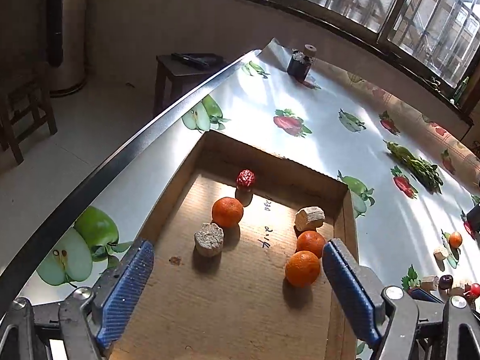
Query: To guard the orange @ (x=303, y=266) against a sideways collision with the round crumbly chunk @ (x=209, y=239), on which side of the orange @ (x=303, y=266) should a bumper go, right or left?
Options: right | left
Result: left
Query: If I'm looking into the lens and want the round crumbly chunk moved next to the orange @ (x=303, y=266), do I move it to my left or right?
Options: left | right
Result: left
